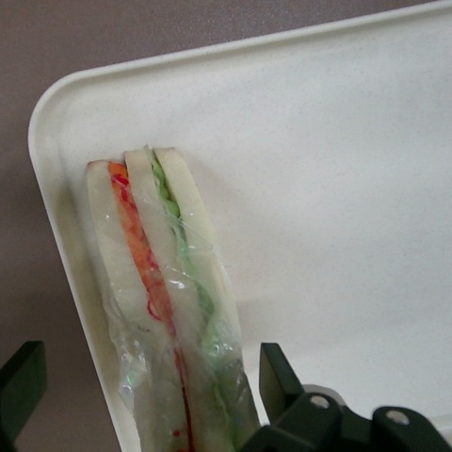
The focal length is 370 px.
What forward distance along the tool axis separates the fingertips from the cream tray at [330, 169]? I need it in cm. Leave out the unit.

4.2

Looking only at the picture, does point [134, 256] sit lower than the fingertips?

no

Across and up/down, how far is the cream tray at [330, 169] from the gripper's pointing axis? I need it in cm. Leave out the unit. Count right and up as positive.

[9.1, 7.9]

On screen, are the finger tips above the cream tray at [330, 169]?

no

